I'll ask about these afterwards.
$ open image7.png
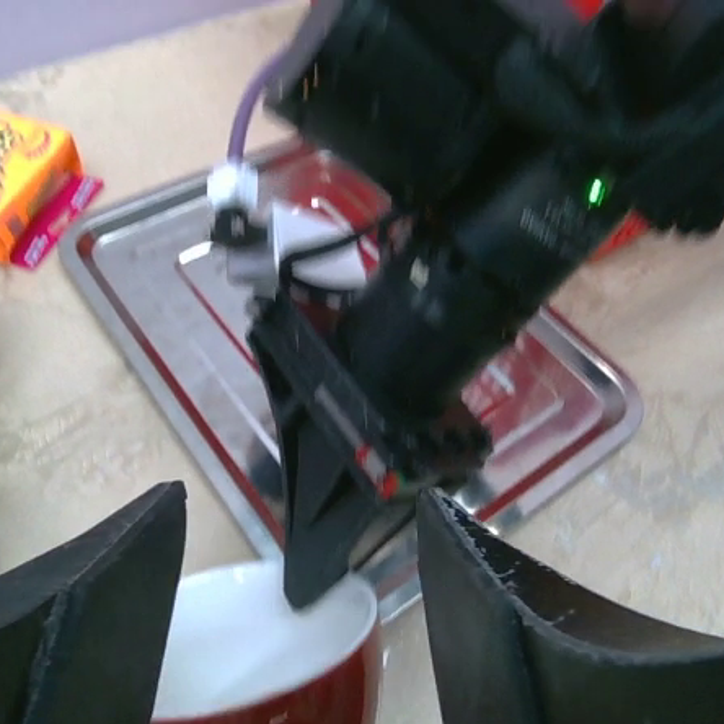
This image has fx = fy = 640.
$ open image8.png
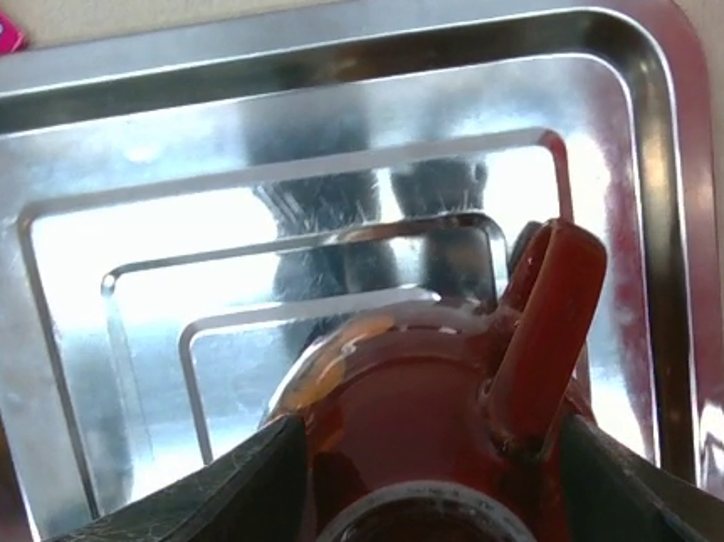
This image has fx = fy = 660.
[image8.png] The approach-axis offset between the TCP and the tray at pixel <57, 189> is nine centimetres.
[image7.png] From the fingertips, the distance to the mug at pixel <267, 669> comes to fifteen centimetres.
